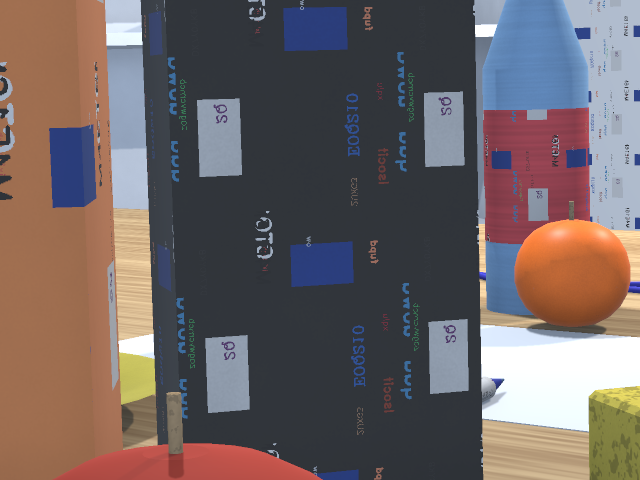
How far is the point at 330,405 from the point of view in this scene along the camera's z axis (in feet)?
1.50

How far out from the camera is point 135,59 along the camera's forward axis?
2.10 metres

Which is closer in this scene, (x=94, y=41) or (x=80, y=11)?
(x=80, y=11)

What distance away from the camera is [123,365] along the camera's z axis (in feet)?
2.35

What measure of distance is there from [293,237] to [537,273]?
0.42m

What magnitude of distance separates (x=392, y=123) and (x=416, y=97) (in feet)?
0.03

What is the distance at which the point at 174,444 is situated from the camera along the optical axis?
0.907ft

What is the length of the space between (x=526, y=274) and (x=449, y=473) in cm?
39.5

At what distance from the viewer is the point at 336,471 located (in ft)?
1.50

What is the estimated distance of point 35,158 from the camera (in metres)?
0.47

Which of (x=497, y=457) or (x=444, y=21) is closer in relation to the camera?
(x=444, y=21)

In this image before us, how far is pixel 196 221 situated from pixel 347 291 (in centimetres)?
4.7

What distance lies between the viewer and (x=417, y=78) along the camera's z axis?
0.46 meters

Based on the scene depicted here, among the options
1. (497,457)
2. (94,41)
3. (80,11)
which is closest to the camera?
(80,11)

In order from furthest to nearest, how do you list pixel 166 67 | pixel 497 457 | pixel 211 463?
pixel 497 457 → pixel 166 67 → pixel 211 463

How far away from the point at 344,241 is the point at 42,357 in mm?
95

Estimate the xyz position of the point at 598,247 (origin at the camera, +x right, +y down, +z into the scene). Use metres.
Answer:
(0.144, 0.004, 0.843)

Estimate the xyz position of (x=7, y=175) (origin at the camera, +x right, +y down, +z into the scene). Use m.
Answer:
(-0.089, -0.018, 0.465)

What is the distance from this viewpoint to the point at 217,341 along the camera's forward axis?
44.5 centimetres

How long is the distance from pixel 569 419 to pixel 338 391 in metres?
0.21

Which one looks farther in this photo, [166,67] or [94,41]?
[94,41]

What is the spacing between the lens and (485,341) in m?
0.83

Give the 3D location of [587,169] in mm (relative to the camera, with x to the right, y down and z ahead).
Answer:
(152, -40, 925)
